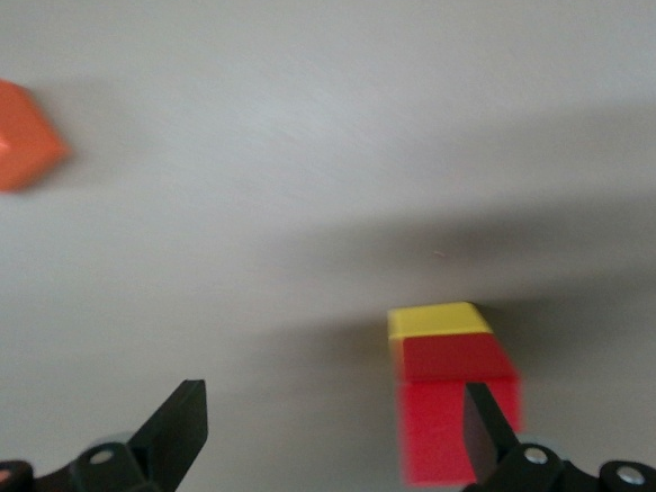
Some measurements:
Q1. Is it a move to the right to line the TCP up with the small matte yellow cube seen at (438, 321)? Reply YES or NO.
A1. YES.

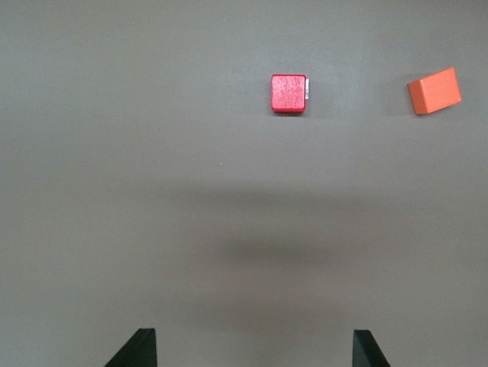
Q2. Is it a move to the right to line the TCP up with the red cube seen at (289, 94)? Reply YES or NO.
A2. YES.

